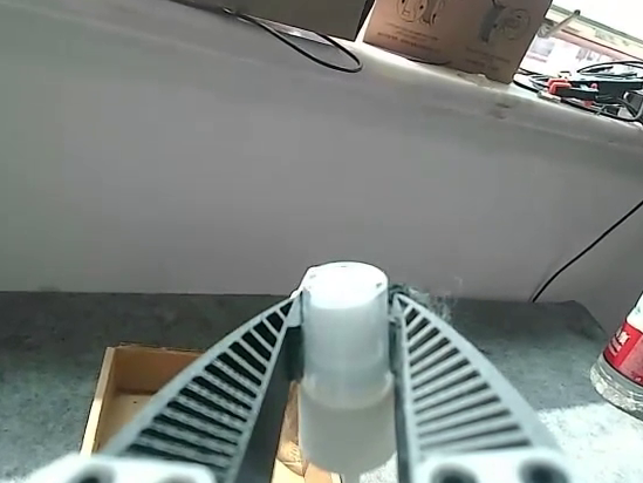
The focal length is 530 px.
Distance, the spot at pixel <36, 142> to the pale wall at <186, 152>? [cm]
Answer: 11.1
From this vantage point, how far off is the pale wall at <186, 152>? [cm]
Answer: 45.0
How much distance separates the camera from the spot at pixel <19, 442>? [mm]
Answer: 343
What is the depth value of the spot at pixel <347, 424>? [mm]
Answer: 129
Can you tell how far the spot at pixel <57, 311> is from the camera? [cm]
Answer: 45.7
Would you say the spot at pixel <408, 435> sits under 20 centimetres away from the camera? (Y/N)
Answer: Y
